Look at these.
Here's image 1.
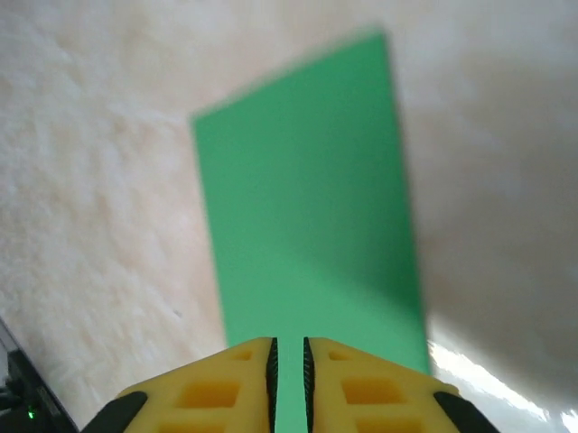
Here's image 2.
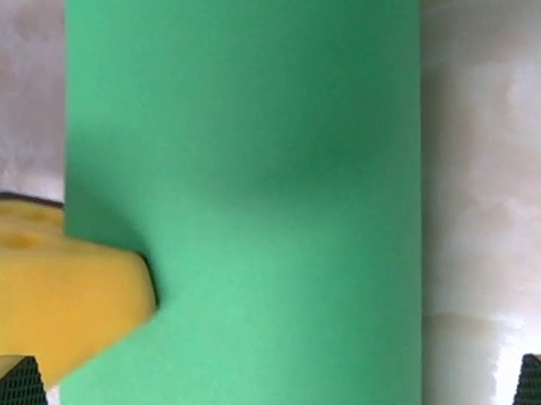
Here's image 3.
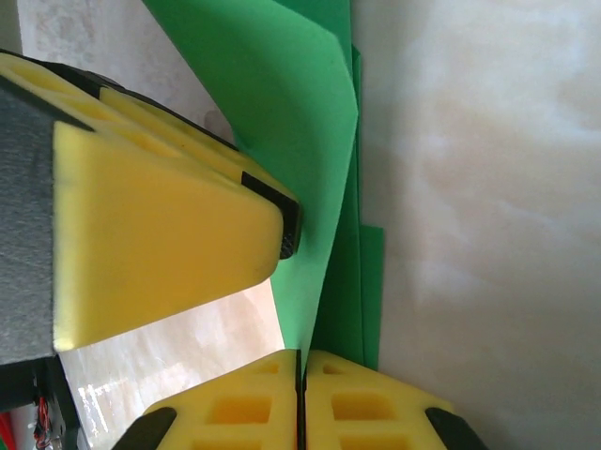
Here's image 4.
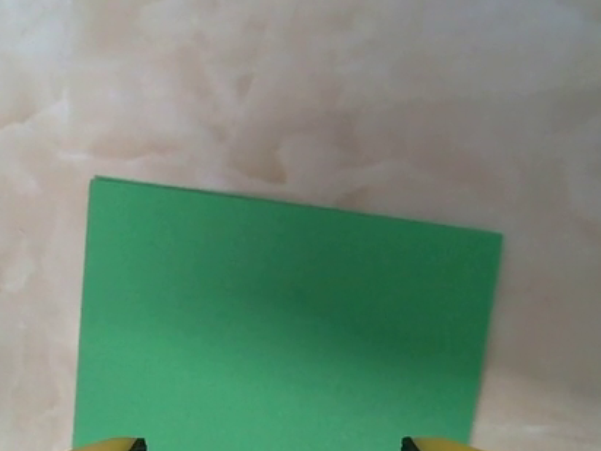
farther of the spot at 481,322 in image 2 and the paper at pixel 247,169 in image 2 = spot at 481,322 in image 2
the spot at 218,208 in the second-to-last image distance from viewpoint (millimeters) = 63
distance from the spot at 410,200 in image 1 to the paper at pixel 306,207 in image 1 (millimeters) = 38
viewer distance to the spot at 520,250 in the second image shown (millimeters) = 137
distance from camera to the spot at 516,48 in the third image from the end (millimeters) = 128
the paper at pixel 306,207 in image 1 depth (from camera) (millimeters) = 129
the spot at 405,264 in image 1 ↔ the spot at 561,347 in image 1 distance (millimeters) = 42
